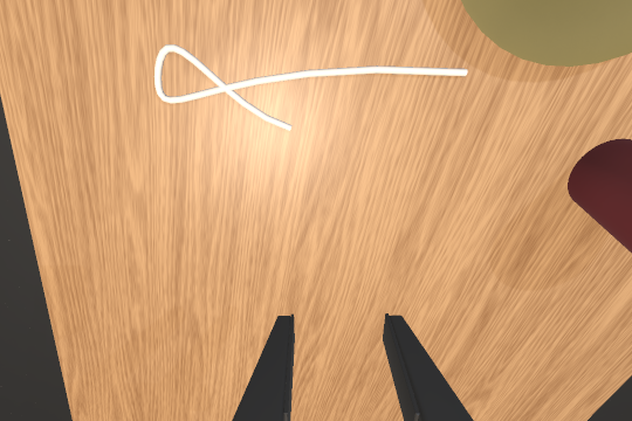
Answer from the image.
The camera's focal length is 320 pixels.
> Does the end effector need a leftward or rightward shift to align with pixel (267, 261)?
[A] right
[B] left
B
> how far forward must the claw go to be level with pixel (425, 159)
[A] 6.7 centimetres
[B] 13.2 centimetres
B
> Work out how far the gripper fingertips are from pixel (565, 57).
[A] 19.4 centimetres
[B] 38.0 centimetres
A
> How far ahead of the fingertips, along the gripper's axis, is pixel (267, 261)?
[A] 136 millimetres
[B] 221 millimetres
A
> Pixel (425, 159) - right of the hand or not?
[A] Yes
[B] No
A
